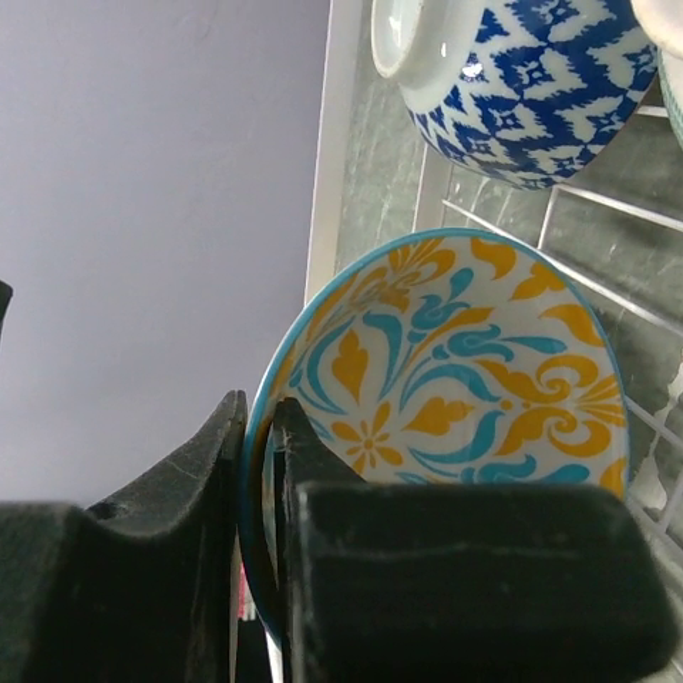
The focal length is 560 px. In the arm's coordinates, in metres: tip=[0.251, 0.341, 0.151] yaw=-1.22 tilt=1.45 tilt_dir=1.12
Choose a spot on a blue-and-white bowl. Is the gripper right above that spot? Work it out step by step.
Blue-and-white bowl: pixel (517, 88)
Going straight down, the gripper lands: right of the image
Offset right in the image: about -0.004 m
Offset up in the image: about 0.087 m
Image right, in the arm's axes = (cos(yaw), sin(yaw)) = (cos(-1.22), sin(-1.22)) = (0.344, -0.939)
Image up, in the arm's axes = (-sin(yaw), cos(yaw)) = (0.939, 0.344)
Move = offset right * image right + offset up * image up = -0.004 * (0.344, -0.939) + 0.087 * (0.939, 0.344) = (0.080, 0.034) m
Goal = tip + move = (0.251, 0.341) + (0.080, 0.034) = (0.331, 0.375) m
Length of the move = sqrt(0.080^2 + 0.034^2) = 0.087 m
Lined up (within 0.02 m)? 0.087 >= 0.02, so no
